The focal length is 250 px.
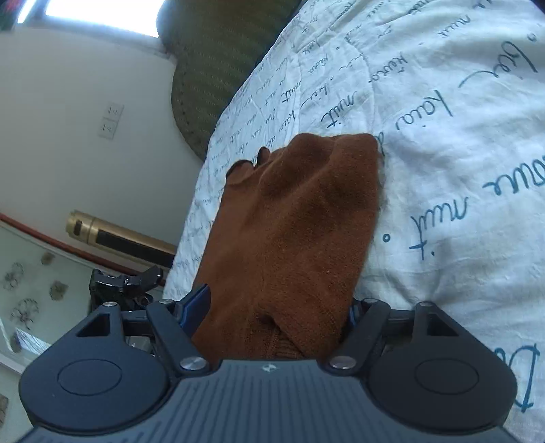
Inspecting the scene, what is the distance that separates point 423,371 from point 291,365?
0.114 feet

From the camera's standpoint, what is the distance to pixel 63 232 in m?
1.082

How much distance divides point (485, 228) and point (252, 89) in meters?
0.535

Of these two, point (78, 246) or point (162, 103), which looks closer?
point (162, 103)

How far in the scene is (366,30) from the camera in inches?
7.58

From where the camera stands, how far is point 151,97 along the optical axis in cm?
94.9

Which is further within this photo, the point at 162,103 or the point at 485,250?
the point at 162,103

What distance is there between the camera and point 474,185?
78 mm

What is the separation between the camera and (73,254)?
1108mm

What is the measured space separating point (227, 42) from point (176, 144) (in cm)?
52.1

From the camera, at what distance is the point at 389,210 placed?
0.398ft

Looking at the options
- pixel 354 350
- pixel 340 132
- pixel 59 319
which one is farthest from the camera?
pixel 59 319

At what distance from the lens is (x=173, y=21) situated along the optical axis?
2.513 feet

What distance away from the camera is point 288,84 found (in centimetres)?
33.7

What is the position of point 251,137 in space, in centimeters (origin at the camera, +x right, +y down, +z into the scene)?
(-2.9, -15.4, 41.5)

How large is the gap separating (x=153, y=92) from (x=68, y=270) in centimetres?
98.4

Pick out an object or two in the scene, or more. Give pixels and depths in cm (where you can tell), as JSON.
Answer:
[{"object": "green headboard", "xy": [211, 61], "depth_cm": 89.9}, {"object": "brown garment", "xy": [290, 222]}]

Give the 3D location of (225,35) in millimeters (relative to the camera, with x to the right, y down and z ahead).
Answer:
(-186, -823, 853)
